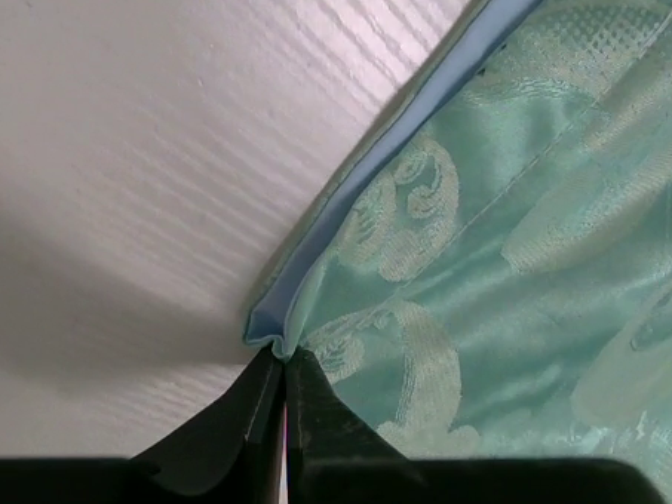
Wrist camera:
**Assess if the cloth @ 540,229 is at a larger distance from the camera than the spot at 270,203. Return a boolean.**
true

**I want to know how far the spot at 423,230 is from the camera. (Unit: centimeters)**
It's about 14.6 centimeters away.

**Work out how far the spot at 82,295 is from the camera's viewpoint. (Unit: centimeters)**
Roughly 12.4 centimeters.

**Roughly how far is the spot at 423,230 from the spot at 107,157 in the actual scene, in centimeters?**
Somewhere around 7.5 centimeters.

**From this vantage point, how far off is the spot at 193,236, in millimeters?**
The camera is 129 millimeters from the spot at 193,236.

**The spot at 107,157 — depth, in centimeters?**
Estimated at 11.7 centimeters.

